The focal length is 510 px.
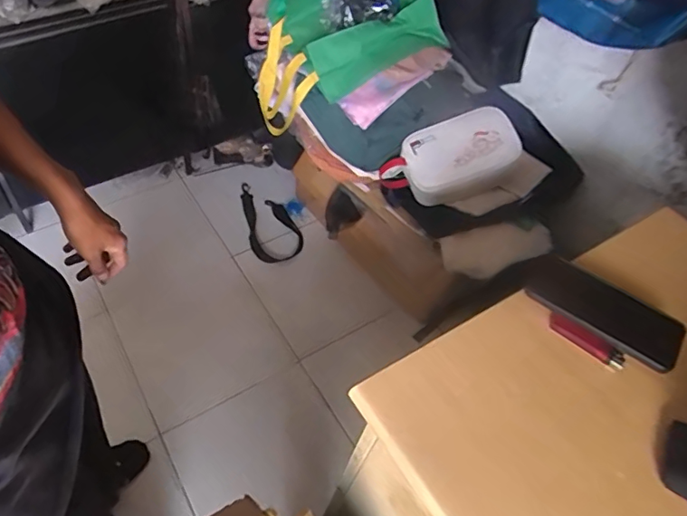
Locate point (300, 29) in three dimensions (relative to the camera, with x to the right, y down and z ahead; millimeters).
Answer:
(-110, -575, 1253)

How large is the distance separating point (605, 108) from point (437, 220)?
40.4cm

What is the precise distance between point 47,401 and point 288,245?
1.183 meters

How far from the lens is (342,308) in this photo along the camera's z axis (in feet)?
5.230

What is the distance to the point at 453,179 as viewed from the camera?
1.162 metres

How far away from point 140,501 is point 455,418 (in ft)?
2.774

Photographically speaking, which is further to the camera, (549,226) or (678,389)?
(549,226)

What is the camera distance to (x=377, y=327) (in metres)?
1.539

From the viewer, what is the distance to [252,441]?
1.375 m

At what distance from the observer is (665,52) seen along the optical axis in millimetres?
892

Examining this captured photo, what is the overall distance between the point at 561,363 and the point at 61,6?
1245 mm

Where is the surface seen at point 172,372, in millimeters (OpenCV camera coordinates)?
(-502, 333, 1457)

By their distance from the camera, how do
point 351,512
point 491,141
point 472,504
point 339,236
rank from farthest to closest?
point 339,236 → point 491,141 → point 351,512 → point 472,504

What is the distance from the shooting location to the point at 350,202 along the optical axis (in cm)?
140.1

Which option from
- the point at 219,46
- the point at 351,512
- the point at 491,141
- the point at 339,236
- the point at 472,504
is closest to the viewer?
the point at 472,504

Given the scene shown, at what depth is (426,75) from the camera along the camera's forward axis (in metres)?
1.180

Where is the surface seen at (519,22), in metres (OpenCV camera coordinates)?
(0.318, -0.437, 0.978)

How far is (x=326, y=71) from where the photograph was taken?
45.87 inches

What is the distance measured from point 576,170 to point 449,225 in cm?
29.5

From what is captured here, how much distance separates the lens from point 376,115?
1.181 metres

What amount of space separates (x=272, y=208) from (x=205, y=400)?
0.638m

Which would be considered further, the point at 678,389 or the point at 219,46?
the point at 219,46

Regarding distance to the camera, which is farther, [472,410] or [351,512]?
[351,512]
